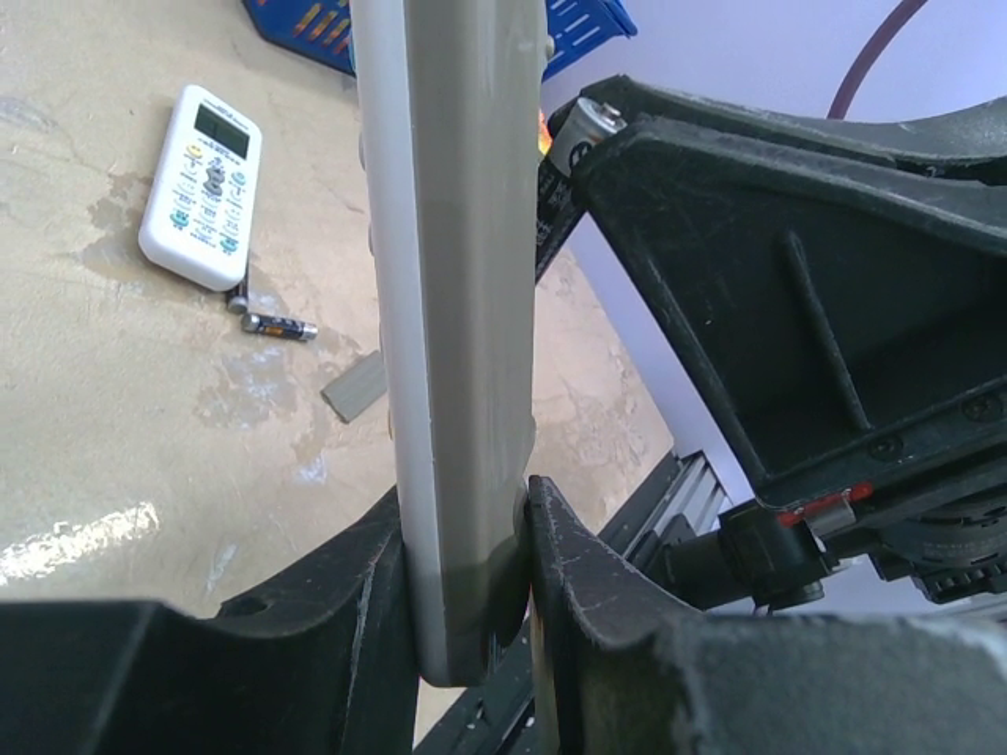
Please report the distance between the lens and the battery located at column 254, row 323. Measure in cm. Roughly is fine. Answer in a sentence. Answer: The distance between the lens and the battery located at column 254, row 323 is 32 centimetres.
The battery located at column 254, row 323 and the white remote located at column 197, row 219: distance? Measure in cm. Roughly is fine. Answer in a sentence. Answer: Measured in 3D, the distance from the battery located at column 254, row 323 to the white remote located at column 197, row 219 is 6 centimetres.
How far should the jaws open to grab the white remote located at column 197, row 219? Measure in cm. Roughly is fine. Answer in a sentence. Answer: The breadth of the white remote located at column 197, row 219 is about 5 centimetres.
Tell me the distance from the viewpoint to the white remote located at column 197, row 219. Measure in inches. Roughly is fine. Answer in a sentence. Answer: The z-distance from the camera to the white remote located at column 197, row 219 is 12 inches.
